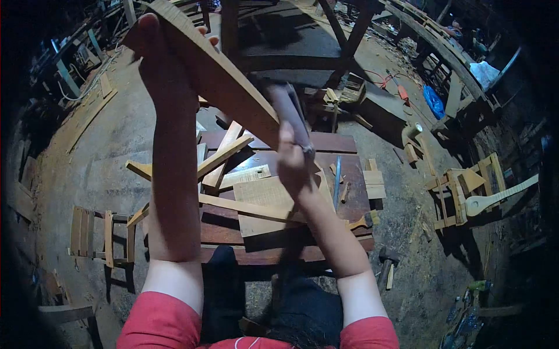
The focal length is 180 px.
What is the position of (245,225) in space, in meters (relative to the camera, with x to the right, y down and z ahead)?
(-0.104, 0.139, 0.511)

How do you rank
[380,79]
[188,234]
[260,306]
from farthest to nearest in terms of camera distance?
[380,79], [260,306], [188,234]

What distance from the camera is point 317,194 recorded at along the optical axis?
0.282 meters

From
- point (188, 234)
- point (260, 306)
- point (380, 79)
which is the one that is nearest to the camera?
point (188, 234)

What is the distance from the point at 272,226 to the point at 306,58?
1169mm

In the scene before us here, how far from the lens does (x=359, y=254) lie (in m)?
0.269

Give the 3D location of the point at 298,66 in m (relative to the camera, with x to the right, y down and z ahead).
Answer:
(0.122, -0.762, 1.036)

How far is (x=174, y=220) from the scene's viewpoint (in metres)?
0.178

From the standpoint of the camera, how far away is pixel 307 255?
1.814 feet

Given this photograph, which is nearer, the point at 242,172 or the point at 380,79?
the point at 242,172

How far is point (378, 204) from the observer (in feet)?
2.590

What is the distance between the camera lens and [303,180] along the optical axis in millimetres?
266

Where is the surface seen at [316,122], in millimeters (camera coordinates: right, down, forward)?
(186, -291, 883)

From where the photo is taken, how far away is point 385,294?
60.4cm

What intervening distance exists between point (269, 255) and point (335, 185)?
1.166 feet

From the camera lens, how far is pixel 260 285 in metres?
0.581

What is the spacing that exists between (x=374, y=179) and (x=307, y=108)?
486 millimetres

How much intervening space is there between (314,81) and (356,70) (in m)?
0.577

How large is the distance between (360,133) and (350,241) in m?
0.810

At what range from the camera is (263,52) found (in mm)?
1090

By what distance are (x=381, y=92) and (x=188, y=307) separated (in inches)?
47.11

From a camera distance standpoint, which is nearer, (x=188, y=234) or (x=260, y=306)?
(x=188, y=234)
